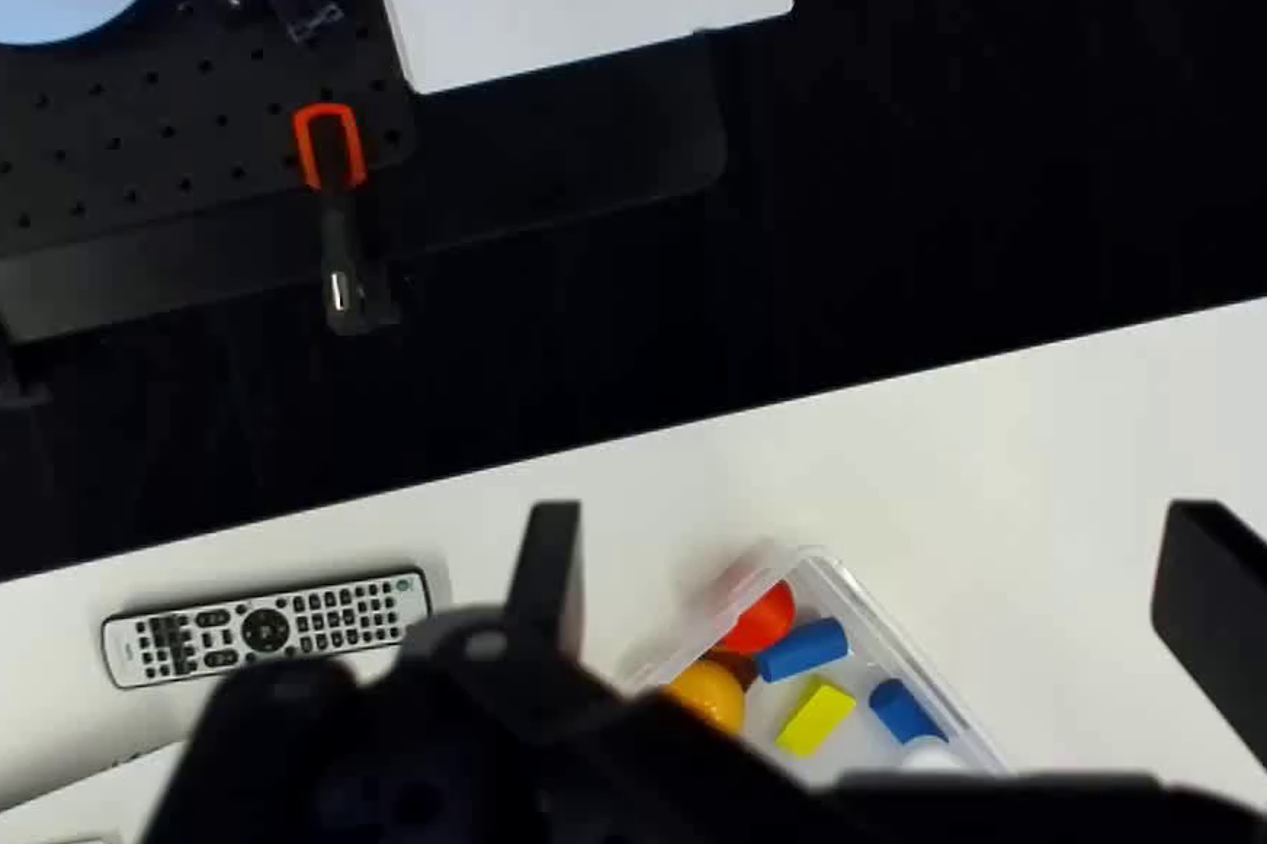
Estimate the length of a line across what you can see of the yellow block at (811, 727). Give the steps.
Physical size ~ 6.0 cm
Edge pixels: (795, 755), (837, 687)
Size in pixels = sqrt((837 - 795)**2 + (755 - 687)**2) = 80 px
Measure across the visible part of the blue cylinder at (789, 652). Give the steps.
Physical size ~ 6.6 cm
Edge pixels: (757, 665), (844, 633)
Size in pixels = sqrt((844 - 757)**2 + (665 - 633)**2) = 93 px
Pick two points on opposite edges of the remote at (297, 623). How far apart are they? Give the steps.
Physical size ~ 21.0 cm
Edge pixels: (103, 655), (429, 603)
Size in pixels = sqrt((429 - 103)**2 + (655 - 603)**2) = 330 px
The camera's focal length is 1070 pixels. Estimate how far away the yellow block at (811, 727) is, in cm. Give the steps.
Distance from the camera = focal length * physical size / size in pixels = 1070 * 6.0 / 80 = 80.2 cm
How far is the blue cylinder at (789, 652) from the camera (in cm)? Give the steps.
Distance from the camera = focal length * physical size / size in pixels = 1070 * 6.6 / 93 = 75.9 cm
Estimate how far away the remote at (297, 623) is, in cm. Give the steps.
Distance from the camera = focal length * physical size / size in pixels = 1070 * 21.0 / 330 = 68.1 cm
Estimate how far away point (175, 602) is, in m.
0.71
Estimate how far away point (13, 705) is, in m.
0.70
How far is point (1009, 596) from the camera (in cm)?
80.1
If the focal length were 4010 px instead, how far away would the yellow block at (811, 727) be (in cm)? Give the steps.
Distance from the camera = focal length * physical size / size in pixels = 4010 * 6.0 / 80 = 300.8 cm
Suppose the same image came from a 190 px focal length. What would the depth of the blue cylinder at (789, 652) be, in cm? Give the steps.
Distance from the camera = focal length * physical size / size in pixels = 190 * 6.6 / 93 = 13.5 cm
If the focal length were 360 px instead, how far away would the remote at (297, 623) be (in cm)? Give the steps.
Distance from the camera = focal length * physical size / size in pixels = 360 * 21.0 / 330 = 22.9 cm
